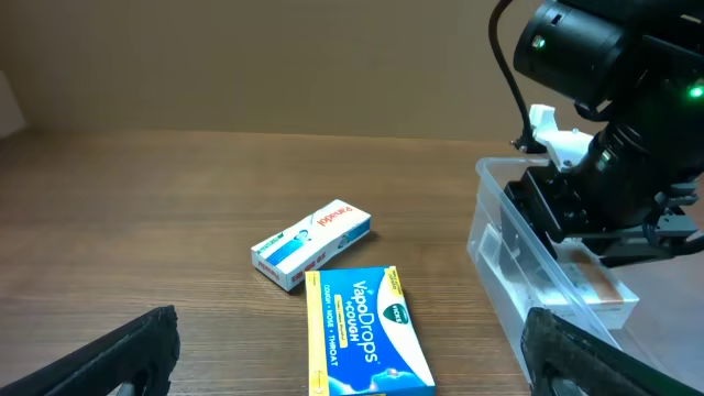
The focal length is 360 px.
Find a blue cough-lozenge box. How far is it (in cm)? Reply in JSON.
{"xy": [365, 353], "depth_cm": 24.1}
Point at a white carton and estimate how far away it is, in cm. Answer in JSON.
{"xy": [299, 249], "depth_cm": 32.8}
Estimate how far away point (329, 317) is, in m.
0.264
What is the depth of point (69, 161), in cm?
50.7
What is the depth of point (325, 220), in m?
0.365
